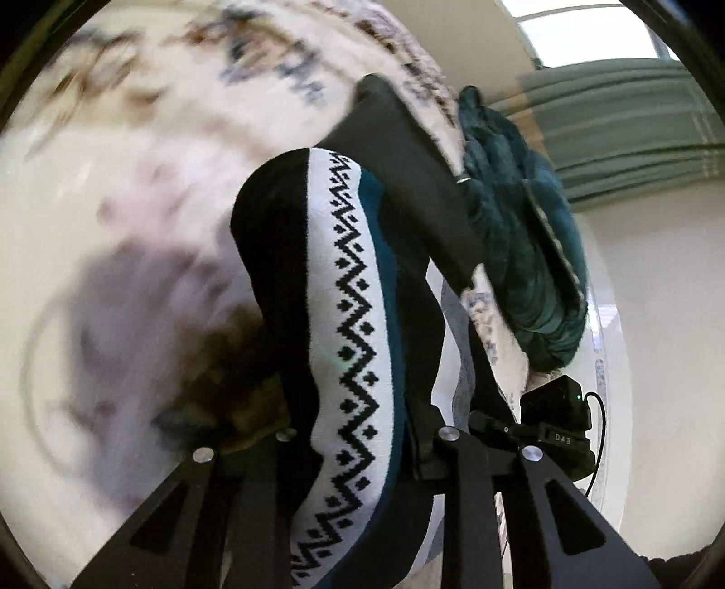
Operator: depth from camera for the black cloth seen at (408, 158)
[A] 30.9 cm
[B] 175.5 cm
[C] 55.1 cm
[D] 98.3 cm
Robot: [A]
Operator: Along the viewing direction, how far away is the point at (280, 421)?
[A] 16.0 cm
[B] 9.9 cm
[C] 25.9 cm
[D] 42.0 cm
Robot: [A]
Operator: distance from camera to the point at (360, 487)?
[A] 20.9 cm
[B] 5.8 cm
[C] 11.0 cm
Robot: [B]
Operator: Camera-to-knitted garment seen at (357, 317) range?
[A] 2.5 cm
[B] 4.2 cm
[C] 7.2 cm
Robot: [C]
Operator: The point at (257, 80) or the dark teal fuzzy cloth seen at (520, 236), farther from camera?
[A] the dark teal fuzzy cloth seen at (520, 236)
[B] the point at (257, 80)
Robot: [A]
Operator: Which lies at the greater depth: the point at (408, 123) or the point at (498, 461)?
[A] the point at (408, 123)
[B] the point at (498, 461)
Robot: [A]
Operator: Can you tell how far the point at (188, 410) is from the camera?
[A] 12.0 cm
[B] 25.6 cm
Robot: [A]
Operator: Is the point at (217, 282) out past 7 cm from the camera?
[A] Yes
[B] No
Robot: [A]
